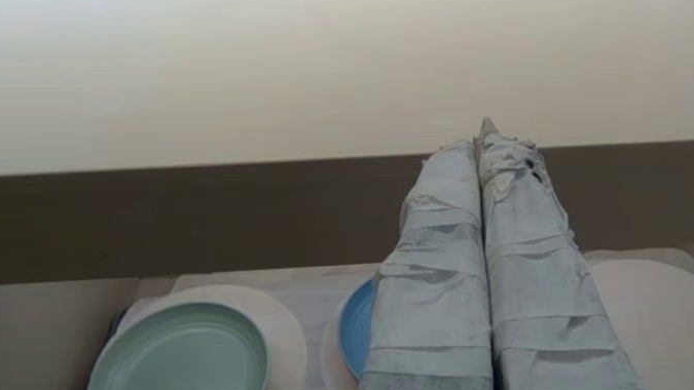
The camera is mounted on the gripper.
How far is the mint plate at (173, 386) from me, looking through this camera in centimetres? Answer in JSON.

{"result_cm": 74.6}

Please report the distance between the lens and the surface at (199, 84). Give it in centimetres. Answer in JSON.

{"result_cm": 43.9}

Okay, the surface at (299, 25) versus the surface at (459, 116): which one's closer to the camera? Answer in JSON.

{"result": "surface at (459, 116)"}

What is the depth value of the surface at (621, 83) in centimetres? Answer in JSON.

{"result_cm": 40.4}

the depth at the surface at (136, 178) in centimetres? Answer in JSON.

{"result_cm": 38.1}

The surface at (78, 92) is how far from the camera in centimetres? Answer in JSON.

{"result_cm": 44.2}

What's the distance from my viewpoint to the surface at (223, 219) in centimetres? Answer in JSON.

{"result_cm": 39.9}

